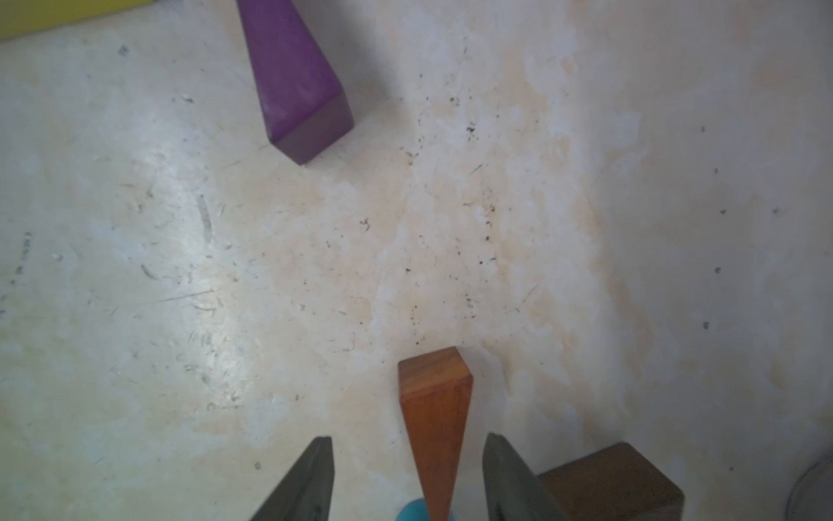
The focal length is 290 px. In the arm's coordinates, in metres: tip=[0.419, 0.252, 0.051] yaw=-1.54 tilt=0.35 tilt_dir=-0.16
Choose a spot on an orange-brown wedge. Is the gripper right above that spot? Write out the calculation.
Orange-brown wedge: at (434, 415)
Spot straight below the gripper: (411, 428)
Gap right in the picture ≈ 0.008 m
Gap up in the picture ≈ 0.004 m
Picture right, in the arm's axes = (cos(yaw), sin(yaw)) = (cos(-1.54), sin(-1.54)) = (0.031, -1.000)
Picture up, in the arm's axes = (-sin(yaw), cos(yaw)) = (1.000, 0.031)
Move = gap right * picture right + gap up * picture up = 0.008 * (0.031, -1.000) + 0.004 * (1.000, 0.031) = (0.004, -0.008) m
Target = tip + move = (0.419, 0.252) + (0.004, -0.008) = (0.423, 0.244) m
Length of the move = sqrt(0.004^2 + (-0.008)^2) = 0.009 m
Lined up (within 0.02 m)? 0.009 < 0.02, so yes
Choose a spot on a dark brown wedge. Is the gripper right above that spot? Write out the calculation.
Dark brown wedge: at (612, 483)
Spot straight below the gripper: (411, 428)
Gap right in the picture ≈ 0.089 m
Gap up in the picture ≈ -0.035 m
Picture right, in the arm's axes = (cos(yaw), sin(yaw)) = (cos(-1.54), sin(-1.54)) = (0.031, -1.000)
Picture up, in the arm's axes = (-sin(yaw), cos(yaw)) = (1.000, 0.031)
Move = gap right * picture right + gap up * picture up = 0.089 * (0.031, -1.000) + (-0.035) * (1.000, 0.031) = (-0.032, -0.090) m
Target = tip + move = (0.419, 0.252) + (-0.032, -0.090) = (0.387, 0.162) m
Length of the move = sqrt((-0.032)^2 + (-0.090)^2) = 0.096 m
Lined up (within 0.02 m)? 0.096 >= 0.02, so no
